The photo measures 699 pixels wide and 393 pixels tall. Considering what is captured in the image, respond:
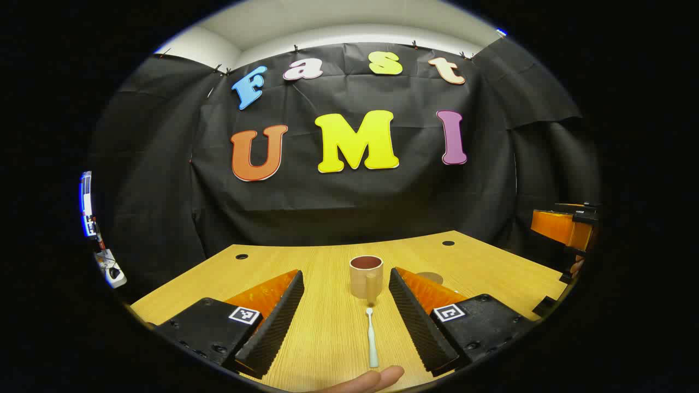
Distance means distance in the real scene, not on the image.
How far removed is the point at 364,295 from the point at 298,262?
28.5cm

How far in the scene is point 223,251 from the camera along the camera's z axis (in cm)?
56.7

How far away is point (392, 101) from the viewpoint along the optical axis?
66.2cm

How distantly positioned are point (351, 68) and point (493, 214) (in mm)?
1146

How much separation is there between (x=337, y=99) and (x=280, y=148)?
0.364m

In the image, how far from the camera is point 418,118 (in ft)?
2.182

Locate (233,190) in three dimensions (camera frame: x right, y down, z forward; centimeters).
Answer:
(-53.1, -4.2, 66.7)

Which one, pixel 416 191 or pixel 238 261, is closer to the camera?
pixel 238 261

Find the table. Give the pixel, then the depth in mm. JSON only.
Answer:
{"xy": [327, 327], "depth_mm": 234}

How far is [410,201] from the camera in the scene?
709 millimetres

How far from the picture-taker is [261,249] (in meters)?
0.633

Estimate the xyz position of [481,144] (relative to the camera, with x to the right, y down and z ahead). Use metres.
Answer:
(0.682, -0.310, 0.651)

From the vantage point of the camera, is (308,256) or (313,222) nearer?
(308,256)

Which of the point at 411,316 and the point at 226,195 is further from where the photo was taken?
the point at 226,195

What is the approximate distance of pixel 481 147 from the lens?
2.146ft

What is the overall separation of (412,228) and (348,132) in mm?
551

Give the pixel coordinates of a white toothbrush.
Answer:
(371, 338)

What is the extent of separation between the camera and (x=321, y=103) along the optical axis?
674mm

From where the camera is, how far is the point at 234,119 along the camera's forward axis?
66.3 centimetres
